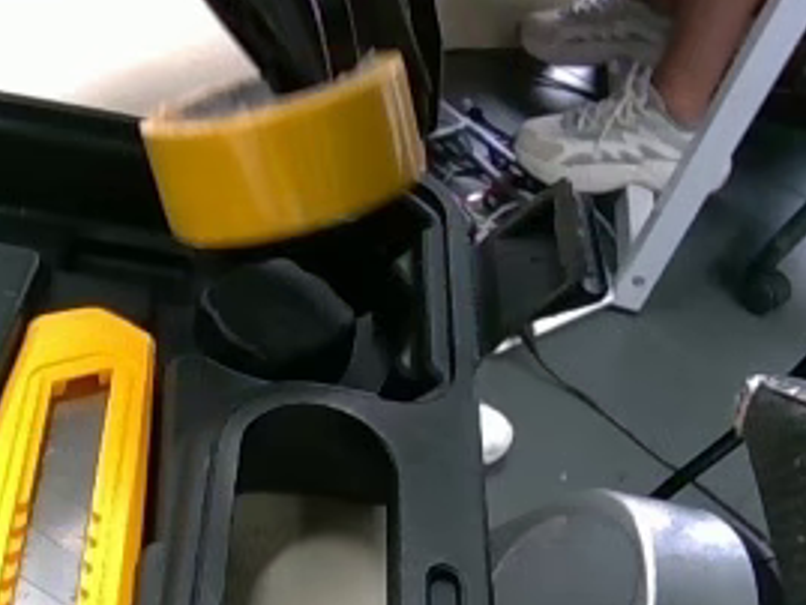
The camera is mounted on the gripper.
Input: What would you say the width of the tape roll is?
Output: ~2.2 cm
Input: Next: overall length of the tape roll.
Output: ~4.3 cm
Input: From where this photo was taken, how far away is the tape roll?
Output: ~18.2 cm
